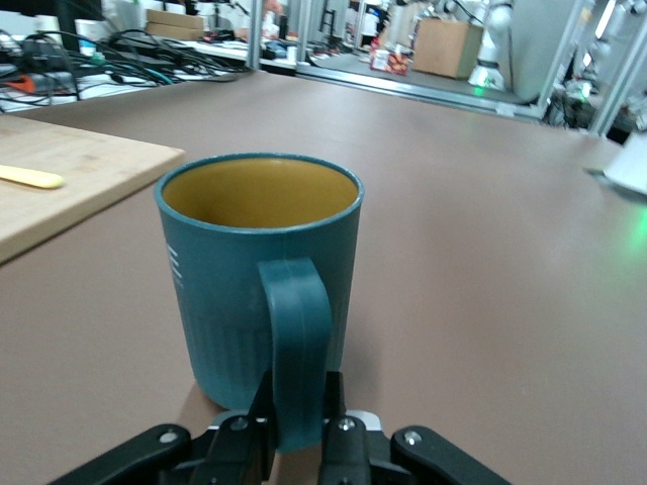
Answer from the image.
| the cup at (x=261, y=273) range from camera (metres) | 0.122 |
